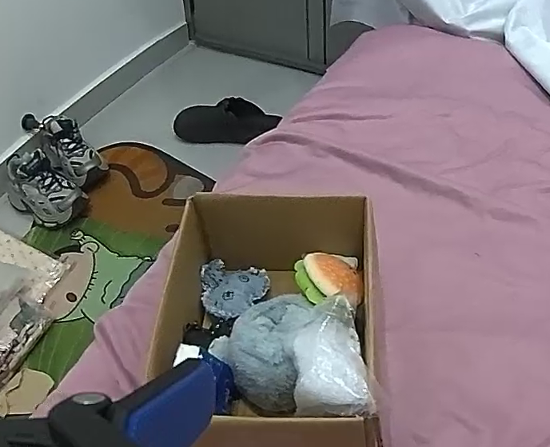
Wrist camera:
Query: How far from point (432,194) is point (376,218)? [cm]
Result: Approx. 6.8 cm.
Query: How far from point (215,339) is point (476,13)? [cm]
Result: Approx. 66.0 cm.
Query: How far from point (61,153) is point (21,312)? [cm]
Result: Approx. 42.0 cm.
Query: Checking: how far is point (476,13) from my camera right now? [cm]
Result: Approx. 84.9 cm.
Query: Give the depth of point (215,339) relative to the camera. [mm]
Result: Approx. 489 mm.
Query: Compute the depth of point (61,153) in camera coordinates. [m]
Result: Approx. 1.381 m.
